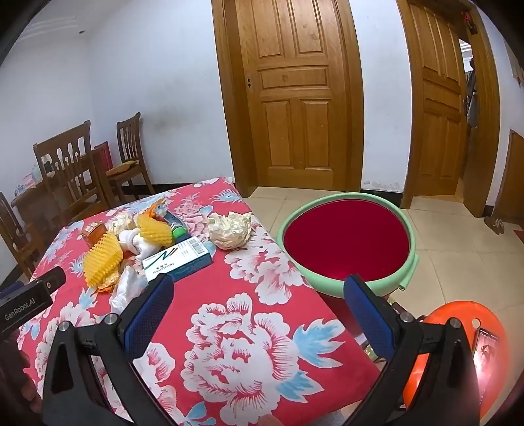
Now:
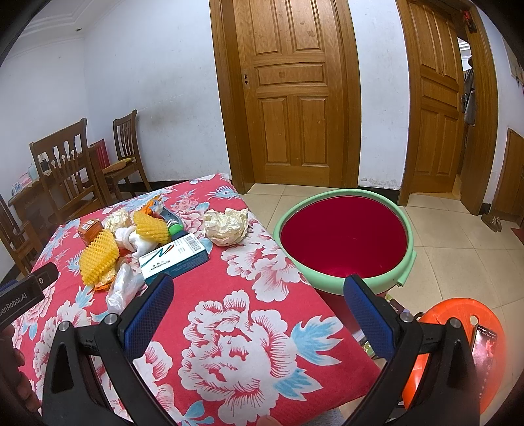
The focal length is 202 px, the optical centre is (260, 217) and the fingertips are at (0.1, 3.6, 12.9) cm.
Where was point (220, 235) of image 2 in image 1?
[223, 238]
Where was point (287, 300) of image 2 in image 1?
[290, 304]
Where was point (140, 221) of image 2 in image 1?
[143, 224]
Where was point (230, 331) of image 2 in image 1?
[233, 334]
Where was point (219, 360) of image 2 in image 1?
[221, 362]
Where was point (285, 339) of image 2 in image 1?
[288, 341]
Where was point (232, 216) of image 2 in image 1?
[235, 219]
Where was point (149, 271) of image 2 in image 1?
[152, 273]
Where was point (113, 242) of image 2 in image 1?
[117, 244]
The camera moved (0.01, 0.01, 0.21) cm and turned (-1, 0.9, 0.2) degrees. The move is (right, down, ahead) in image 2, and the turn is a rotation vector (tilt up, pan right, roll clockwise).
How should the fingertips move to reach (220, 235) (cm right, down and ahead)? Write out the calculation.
Same point in image 1: (223, 238)
Lens distortion: small
With the camera's turn undone = (223, 238) rotated by (1, -0.9, -0.2) degrees = (220, 235)
Parallax in x = 220 − 220 = 0 px, too small to triangulate
Depth ≈ 25.2 cm
Right of the camera = (x − centre x) × depth / focal length = (220 − 260) × 25.2 / 202 = -5.0 cm
Down from the camera = (y − centre y) × depth / focal length = (235 − 217) × 25.2 / 202 = 2.2 cm
Offset = (right, down, depth) − fingertips = (-5.0, 2.2, 25.2) − (0.1, 3.6, 12.9) = (-5.1, -1.4, 12.3) cm
Would closing now pinch that exact spot? no
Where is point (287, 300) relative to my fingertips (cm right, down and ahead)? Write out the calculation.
Same point in image 1: (290, 304)
Lens distortion: small
With the camera's turn undone = (290, 304) rotated by (1, -0.9, -0.2) degrees = (287, 300)
Parallax in x = 287 − 287 = 0 px, too small to triangulate
Depth ≈ 19.3 cm
Right of the camera ≈ 2.8 cm
Down from the camera ≈ 8.6 cm
Offset = (right, down, depth) − fingertips = (2.8, 8.6, 19.3) − (0.1, 3.6, 12.9) = (2.7, 5.0, 6.4) cm
Would closing now pinch that exact spot? no
